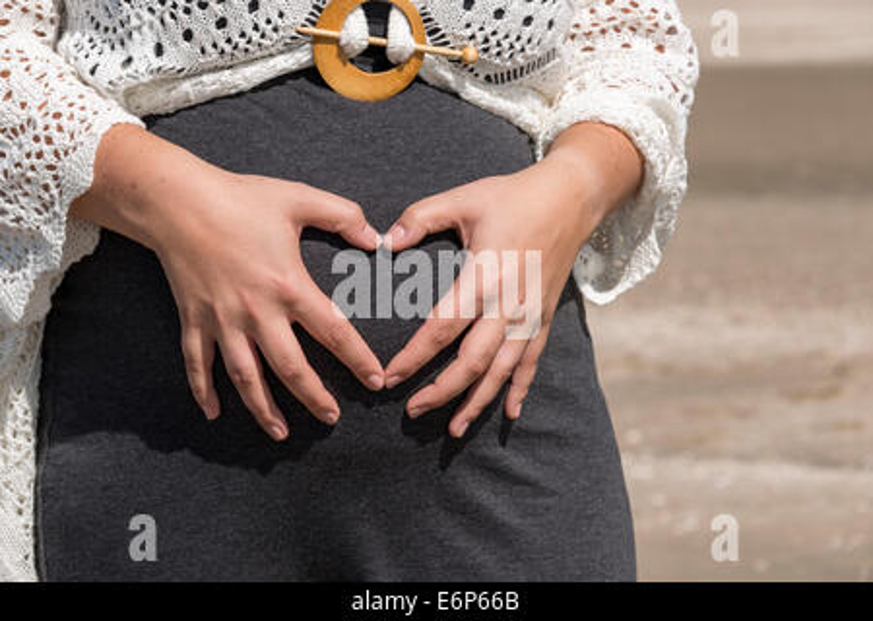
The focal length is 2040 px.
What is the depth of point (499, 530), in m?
1.317
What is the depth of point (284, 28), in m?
1.300
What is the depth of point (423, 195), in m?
1.314
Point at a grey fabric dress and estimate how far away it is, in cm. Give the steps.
Position in the image: (323, 468)
Opposite edges: (43, 352), (614, 439)
Apparent size = sqrt((614 - 43)^2 + (439 - 352)^2) = 578 px
Real size: about 37.0 cm
Distance from the camera = focal length * real size / apparent size = 2040 * 37.0 / 578 = 130.6 cm
